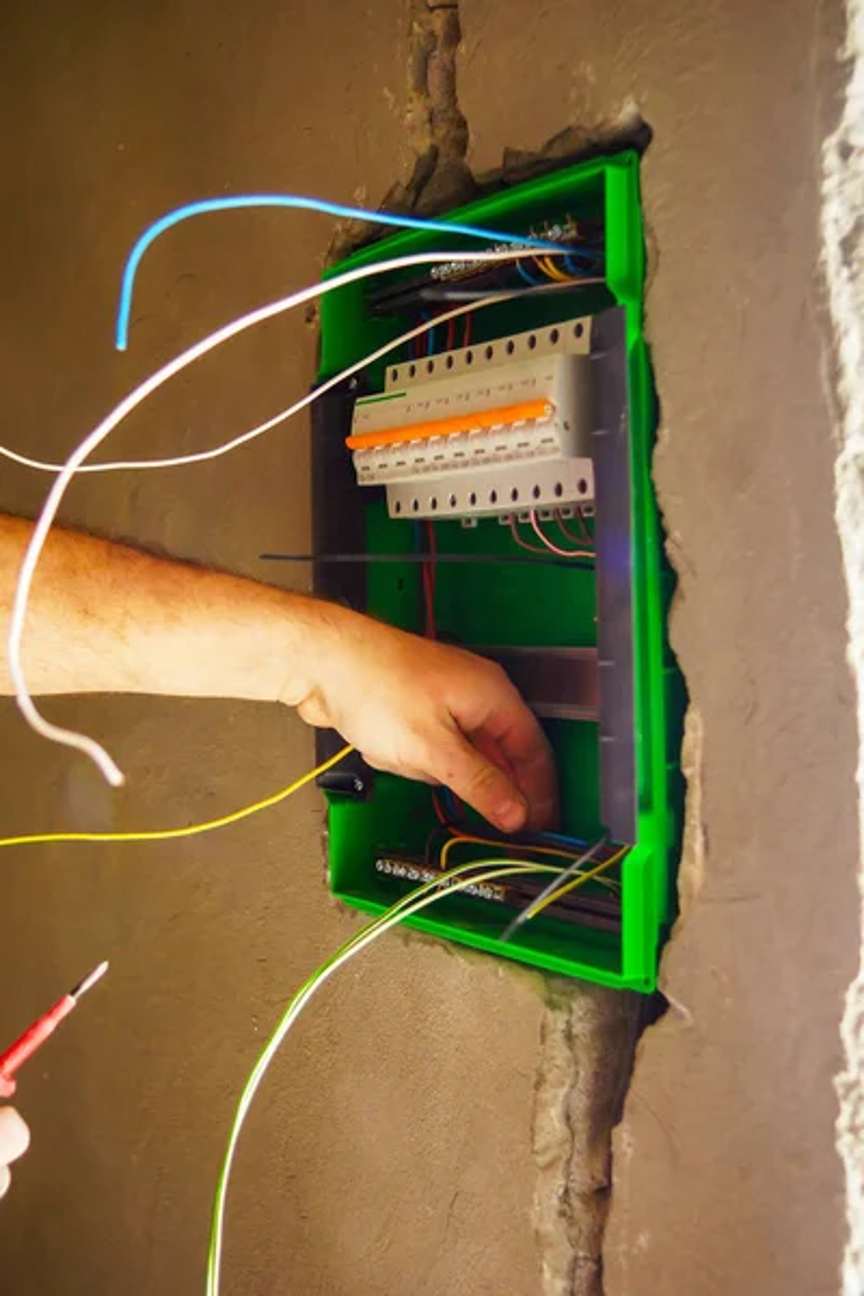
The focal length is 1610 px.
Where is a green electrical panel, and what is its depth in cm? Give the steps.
Position in the image: (508, 588)
Endpoints: (495, 193), (554, 970)
Size in the image = √((554 - 495)² + (970 - 193)²) = 779 px
Actual size ≈ 42.9 cm
Distance from the camera = focal length × actual size / size in the image = 1610 × 42.9 / 779 = 88.7 cm
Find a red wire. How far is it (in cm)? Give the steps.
Position in the image: (430, 582)
Endpoints: (430, 523), (430, 638)
Size in the image = 638 - 523 = 115 px
Actual size ≈ 7.0 cm
Distance from the camera = focal length × actual size / size in the image = 1610 × 7.0 / 115 = 98.0 cm
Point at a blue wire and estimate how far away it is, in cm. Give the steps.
Position in the image: (290, 204)
Endpoints: (130, 255), (558, 247)
Size in the image = √((558 - 130)² + (255 - 247)²) = 428 px
Actual size ≈ 18.9 cm
Distance from the camera = focal length × actual size / size in the image = 1610 × 18.9 / 428 = 71.1 cm
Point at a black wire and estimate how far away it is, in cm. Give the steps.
Position in the image: (441, 558)
Endpoints: (260, 554), (592, 562)
Size in the image = √((592 - 260)² + (562 - 554)²) = 332 px
Actual size ≈ 18.3 cm
Distance from the camera = focal length × actual size / size in the image = 1610 × 18.3 / 332 = 88.7 cm
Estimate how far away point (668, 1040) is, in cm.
81.3
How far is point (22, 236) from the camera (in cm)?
128.6
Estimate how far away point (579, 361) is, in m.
0.824
